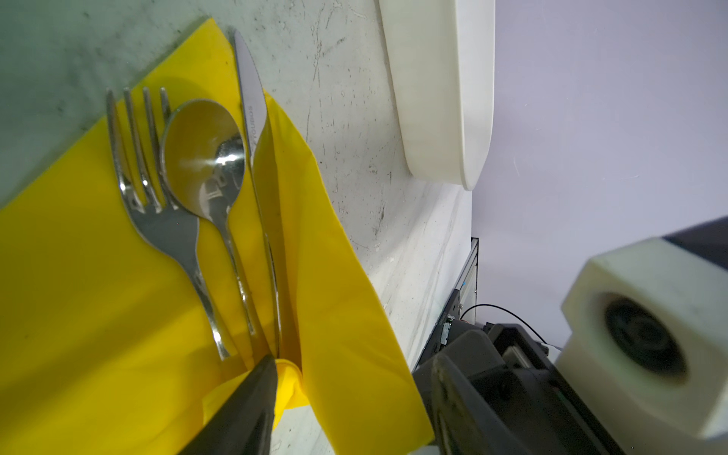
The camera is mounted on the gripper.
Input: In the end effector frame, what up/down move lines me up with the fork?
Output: Up: 4.1 centimeters.
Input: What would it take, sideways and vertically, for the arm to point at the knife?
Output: Left: 5.0 centimeters, up: 6.5 centimeters.
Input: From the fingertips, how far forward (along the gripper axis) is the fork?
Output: Approximately 3.1 centimeters.
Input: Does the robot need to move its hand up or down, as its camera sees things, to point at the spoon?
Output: Up.
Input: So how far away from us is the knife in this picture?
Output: Approximately 13.4 centimeters.
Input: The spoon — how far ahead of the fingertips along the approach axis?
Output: Approximately 4.4 centimeters.
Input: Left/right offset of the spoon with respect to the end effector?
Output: Left: 6.1 centimeters.
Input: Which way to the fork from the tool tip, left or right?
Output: Left.
